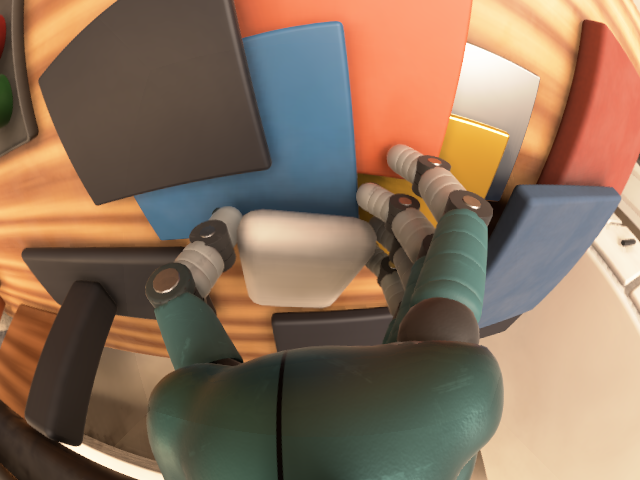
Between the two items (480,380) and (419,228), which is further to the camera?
(419,228)

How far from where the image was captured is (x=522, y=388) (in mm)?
426

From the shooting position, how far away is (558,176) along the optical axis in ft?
0.495

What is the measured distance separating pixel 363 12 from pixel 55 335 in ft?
1.085

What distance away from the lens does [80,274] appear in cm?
17.9

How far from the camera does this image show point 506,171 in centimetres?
16.4

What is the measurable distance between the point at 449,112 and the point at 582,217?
0.589ft

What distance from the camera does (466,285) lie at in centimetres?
5.0

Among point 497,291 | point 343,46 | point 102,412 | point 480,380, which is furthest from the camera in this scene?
point 102,412

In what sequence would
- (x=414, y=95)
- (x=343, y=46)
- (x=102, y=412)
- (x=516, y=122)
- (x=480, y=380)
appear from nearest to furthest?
1. (x=480, y=380)
2. (x=343, y=46)
3. (x=414, y=95)
4. (x=516, y=122)
5. (x=102, y=412)

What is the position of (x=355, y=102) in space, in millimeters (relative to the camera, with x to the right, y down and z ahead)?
(18, -69, 112)

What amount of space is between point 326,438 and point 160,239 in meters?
0.205

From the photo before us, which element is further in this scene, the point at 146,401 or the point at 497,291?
the point at 146,401

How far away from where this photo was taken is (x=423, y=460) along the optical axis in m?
0.021

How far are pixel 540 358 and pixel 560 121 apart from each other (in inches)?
22.43

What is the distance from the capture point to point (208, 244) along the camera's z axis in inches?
4.31

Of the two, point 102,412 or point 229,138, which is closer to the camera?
point 229,138

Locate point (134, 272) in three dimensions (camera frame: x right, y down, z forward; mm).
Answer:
(-168, 30, 184)

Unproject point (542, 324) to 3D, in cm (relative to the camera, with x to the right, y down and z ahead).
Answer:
(53.5, 20.3, 41.1)

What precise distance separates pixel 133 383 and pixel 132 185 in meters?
1.086

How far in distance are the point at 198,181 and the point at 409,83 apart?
0.131 meters

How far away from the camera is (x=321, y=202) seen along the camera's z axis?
5.74 inches

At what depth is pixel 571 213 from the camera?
13.3cm
